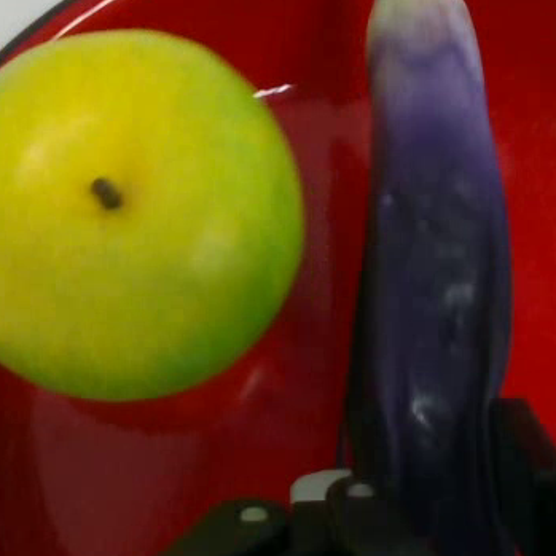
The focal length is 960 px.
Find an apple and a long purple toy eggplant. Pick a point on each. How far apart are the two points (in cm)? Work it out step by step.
Apple: at (113, 212), depth ≈ 19.0 cm
Long purple toy eggplant: at (435, 290), depth ≈ 18.6 cm
Difference in the image plane ≈ 6.5 cm
Depth difference = 19.0 - 18.6 = 0.4 cm
Straight-line distance = √(difference in the image plane² + depth difference²) = √(6.5² + 0.4²) = 6.5 cm
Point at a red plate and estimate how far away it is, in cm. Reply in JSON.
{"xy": [10, 502], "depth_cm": 23.7}
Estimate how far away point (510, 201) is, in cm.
25.9
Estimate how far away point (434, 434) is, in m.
0.182
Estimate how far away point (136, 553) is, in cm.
23.7
